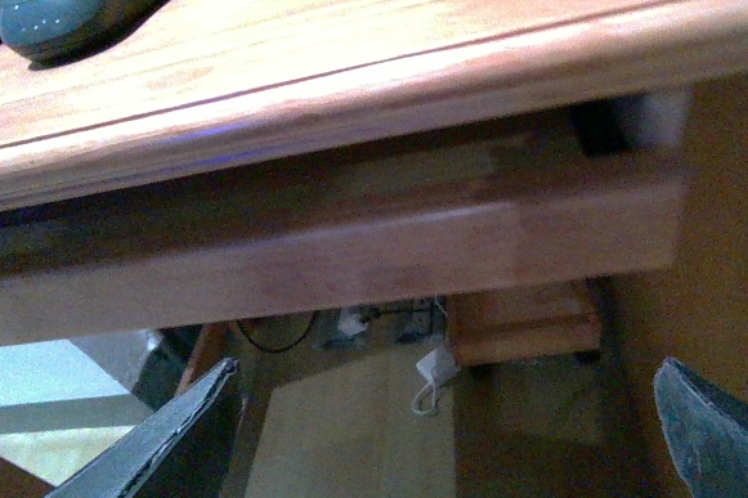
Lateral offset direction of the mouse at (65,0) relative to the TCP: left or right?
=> left
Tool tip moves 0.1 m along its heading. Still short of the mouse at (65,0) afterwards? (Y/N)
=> Y
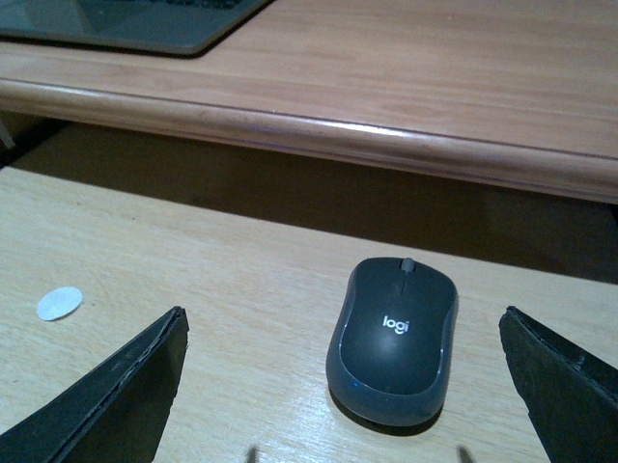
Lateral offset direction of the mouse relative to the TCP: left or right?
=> right
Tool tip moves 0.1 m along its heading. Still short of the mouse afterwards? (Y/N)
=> N
